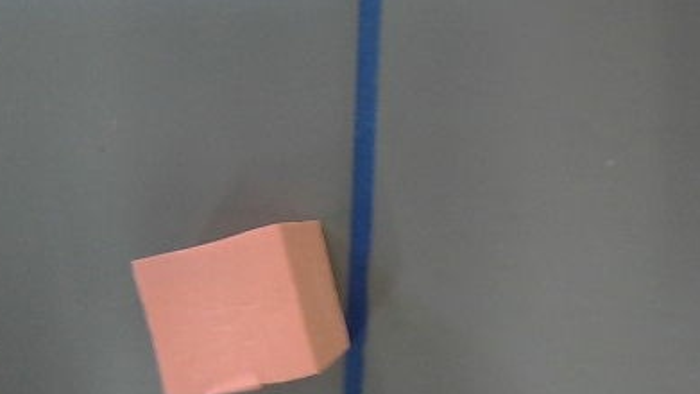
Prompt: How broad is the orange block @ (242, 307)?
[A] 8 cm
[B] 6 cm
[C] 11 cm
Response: A

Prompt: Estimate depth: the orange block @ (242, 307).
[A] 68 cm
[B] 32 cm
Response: B

